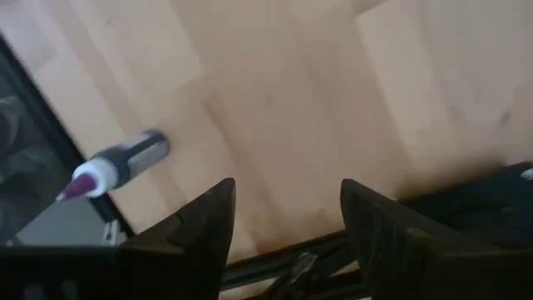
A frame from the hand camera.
> How far apart sideways are the gripper tips and the dark bottle at (117,165), and in what direction? Tell me briefly.
5.1 in to the left, more or less.
> how far do I still have to push forward to be even with the dark bottle at (117,165)
Tell me briefly.
3.9 in along the approach axis.
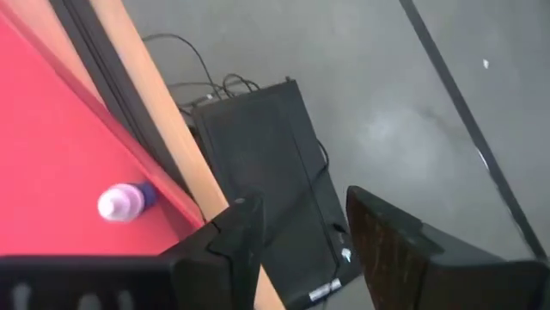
> How far apart sideways are the gripper tips and the purple-bodied bottle, and in what direction? Tell me briefly.
3.8 in to the left, more or less.
> how far do I still have to push forward to be even with the purple-bodied bottle
Tell me briefly.
1.9 in along the approach axis.
